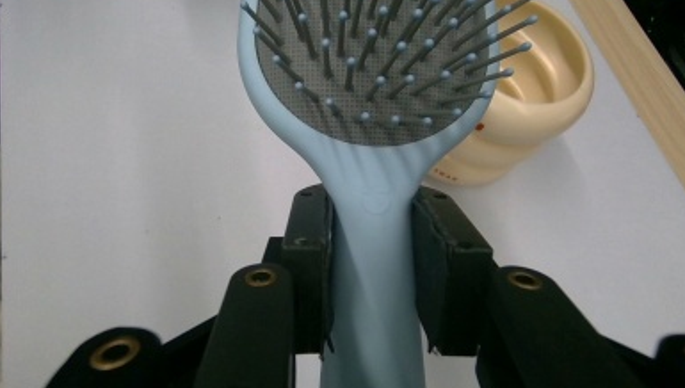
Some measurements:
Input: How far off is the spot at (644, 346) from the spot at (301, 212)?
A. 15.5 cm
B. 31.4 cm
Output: B. 31.4 cm
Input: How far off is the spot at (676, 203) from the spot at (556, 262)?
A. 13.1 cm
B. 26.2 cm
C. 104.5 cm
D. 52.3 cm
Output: A. 13.1 cm
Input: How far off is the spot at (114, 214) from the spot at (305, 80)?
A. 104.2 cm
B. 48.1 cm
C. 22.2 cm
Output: C. 22.2 cm
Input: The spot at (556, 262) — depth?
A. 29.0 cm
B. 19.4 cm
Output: A. 29.0 cm
